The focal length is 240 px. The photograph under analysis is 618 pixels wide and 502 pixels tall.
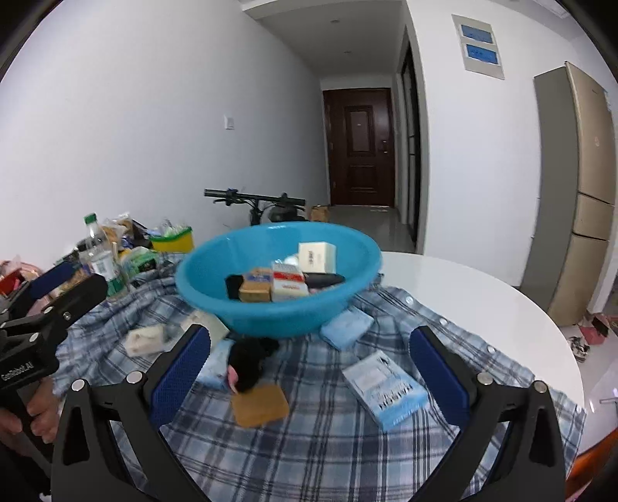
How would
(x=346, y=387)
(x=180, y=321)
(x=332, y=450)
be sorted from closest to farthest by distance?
(x=332, y=450), (x=346, y=387), (x=180, y=321)

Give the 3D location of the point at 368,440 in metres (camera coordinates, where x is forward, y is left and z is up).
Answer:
(0.180, -0.060, -0.181)

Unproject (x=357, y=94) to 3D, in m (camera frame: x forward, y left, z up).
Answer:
(3.367, -0.871, 2.868)

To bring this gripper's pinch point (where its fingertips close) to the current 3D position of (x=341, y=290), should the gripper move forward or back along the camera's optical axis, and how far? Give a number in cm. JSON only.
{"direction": "forward", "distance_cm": 14.3}

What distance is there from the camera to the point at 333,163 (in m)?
4.09

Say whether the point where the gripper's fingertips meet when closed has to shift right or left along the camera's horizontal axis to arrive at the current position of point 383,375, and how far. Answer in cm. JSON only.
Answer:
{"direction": "right", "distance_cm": 8.0}

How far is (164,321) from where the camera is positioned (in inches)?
15.10

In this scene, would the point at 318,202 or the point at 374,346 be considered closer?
the point at 374,346

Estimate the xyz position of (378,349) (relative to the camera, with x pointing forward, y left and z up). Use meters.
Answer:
(0.307, -0.099, -0.129)

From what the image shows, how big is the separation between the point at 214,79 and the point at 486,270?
2336 millimetres

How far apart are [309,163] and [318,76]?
1891 millimetres

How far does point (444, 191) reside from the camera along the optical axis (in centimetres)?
135.8

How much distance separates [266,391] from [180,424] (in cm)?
11.9

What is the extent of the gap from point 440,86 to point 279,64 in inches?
66.33

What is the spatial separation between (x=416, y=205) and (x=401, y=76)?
6.170 feet

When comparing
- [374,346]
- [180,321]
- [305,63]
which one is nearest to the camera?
[374,346]

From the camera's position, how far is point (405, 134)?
2.71 m

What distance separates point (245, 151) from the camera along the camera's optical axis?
1.58 m

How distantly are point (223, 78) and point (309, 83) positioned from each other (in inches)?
91.75

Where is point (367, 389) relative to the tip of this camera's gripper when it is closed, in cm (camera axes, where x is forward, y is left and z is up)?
(8.5, -6.1, -10.0)

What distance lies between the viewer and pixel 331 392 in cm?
24.5

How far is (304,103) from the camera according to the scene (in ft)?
8.84

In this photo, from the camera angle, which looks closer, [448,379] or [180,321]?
[448,379]

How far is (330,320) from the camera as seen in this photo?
329 millimetres

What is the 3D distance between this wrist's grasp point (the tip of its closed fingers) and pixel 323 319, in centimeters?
19.8

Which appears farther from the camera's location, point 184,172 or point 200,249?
point 184,172

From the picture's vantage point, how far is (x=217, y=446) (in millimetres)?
178
